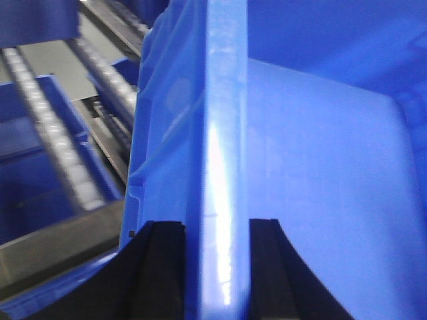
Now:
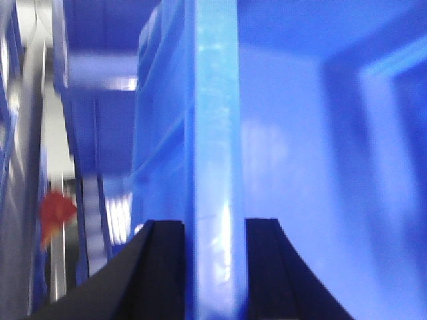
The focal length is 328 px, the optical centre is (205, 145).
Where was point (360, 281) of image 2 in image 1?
[349, 260]
